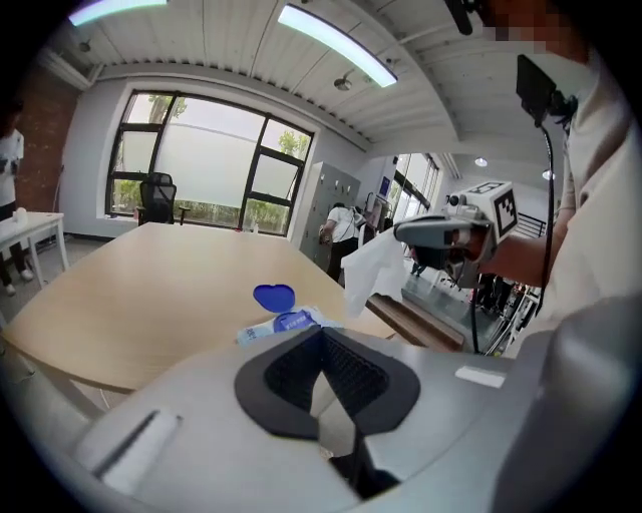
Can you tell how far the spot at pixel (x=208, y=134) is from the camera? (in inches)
~74.5 inches
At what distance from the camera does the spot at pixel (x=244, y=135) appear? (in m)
~2.201 metres
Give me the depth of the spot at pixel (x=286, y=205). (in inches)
~121.3 inches
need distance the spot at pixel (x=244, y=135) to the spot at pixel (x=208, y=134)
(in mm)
~667 millimetres
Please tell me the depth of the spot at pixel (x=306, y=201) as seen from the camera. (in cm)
~264.8 centimetres
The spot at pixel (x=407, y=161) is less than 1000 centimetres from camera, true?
yes
